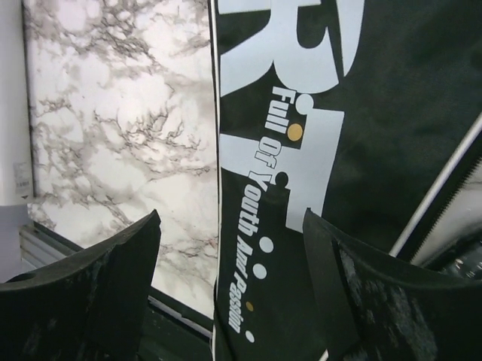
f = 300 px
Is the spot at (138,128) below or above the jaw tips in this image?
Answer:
In the image, the spot at (138,128) is above the jaw tips.
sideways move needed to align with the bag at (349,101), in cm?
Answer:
Close to 7.0 centimeters right.
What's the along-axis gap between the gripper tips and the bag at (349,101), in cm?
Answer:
Something like 6.8 centimeters.
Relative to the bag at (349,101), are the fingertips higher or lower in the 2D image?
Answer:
The fingertips are lower in the 2D image.
